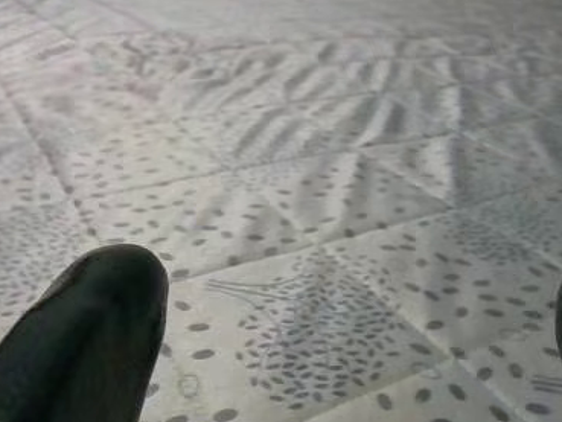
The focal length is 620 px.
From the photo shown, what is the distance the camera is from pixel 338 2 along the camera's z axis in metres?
0.935

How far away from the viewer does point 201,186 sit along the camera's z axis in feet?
1.238

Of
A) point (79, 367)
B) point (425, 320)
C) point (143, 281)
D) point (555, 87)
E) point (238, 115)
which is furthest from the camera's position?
point (555, 87)

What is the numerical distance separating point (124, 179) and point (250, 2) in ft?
1.931

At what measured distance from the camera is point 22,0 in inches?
33.70

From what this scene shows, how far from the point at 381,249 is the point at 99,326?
0.834 ft

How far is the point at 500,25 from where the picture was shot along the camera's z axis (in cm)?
85.5

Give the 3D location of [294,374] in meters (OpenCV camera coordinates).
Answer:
(0.005, 0.063, 0.236)

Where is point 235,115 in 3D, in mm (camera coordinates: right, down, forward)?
(-35, -74, 488)

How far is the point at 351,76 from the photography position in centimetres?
59.4

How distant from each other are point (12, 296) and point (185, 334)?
8.1 cm

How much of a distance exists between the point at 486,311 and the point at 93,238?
197mm

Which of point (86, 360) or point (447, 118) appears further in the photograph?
point (447, 118)

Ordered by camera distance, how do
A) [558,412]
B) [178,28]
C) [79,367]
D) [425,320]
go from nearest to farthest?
1. [79,367]
2. [558,412]
3. [425,320]
4. [178,28]

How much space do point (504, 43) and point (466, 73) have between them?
0.549 ft

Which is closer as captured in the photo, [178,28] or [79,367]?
[79,367]

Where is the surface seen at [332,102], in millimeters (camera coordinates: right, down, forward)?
(44, -91, 524)

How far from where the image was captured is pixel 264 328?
26.0 centimetres

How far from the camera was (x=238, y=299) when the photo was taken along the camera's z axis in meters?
0.277

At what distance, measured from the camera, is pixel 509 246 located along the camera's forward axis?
0.326 metres

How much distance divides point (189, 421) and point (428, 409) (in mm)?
87

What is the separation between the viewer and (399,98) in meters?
0.545

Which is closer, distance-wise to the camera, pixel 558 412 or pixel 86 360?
pixel 86 360
